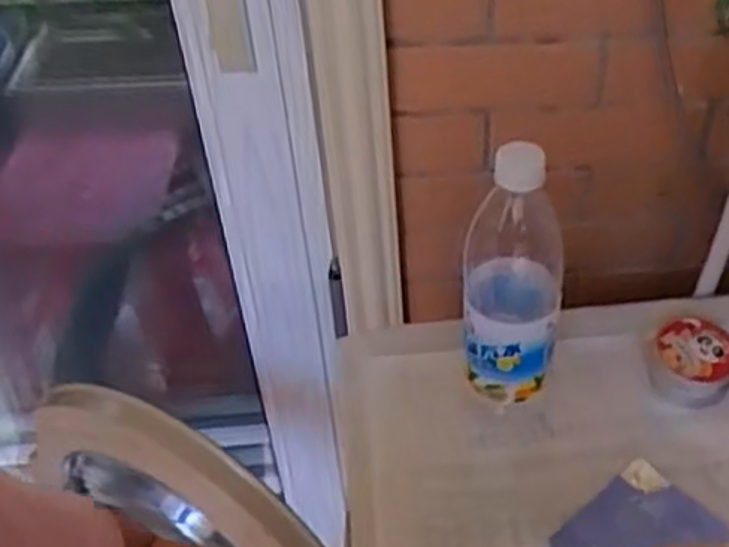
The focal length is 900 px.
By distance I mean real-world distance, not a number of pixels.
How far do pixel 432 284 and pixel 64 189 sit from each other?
2.732ft

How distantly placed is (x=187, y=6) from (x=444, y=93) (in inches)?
9.56

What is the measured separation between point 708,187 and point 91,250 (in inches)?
39.33

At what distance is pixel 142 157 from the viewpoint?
5.007 ft

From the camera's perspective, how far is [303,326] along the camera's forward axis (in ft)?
3.702

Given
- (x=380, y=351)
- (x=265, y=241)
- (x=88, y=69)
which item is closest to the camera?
(x=380, y=351)

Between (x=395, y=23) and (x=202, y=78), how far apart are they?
0.735 ft

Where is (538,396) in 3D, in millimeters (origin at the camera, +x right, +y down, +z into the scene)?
(138, 97, 695)

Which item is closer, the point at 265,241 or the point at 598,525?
the point at 598,525

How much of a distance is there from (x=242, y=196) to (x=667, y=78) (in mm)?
465

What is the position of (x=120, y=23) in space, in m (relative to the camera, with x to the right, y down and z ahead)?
(-0.660, -0.696, 2.655)

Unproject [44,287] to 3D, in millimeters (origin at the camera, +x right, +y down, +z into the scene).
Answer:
(-519, 24, 1602)

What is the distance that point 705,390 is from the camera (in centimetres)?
68.2

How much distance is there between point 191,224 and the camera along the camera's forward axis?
163.0 cm

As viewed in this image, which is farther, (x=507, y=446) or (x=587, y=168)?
(x=587, y=168)

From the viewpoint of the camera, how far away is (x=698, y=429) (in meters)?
0.666

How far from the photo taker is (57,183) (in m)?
1.579

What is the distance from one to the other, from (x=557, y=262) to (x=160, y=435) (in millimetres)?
474

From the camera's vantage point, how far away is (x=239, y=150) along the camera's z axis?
3.163ft

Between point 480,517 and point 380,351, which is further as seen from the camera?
point 380,351

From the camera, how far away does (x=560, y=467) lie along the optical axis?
65.0cm

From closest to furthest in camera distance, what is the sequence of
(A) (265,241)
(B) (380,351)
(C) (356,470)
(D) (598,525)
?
(D) (598,525), (C) (356,470), (B) (380,351), (A) (265,241)

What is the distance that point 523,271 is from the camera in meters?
0.634
